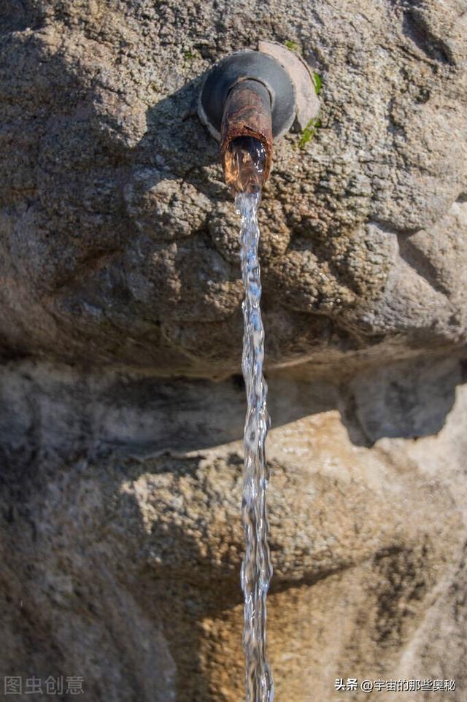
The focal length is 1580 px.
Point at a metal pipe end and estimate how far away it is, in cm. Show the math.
Pixel: (246, 124)
Edges: (233, 188), (249, 79)
Apparent size = √((249 − 233)² + (188 − 79)²) = 110 px
Actual size ≈ 6.0 cm
Depth = focal length × actual size ÷ apparent size = 1580 × 6.0 ÷ 110 = 86.2 cm
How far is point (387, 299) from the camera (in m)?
0.94
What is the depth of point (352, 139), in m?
0.90
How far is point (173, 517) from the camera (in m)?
0.97
